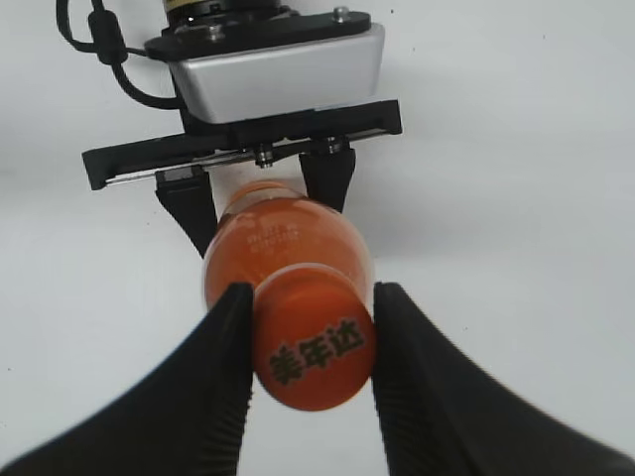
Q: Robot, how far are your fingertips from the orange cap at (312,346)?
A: 1.4 cm
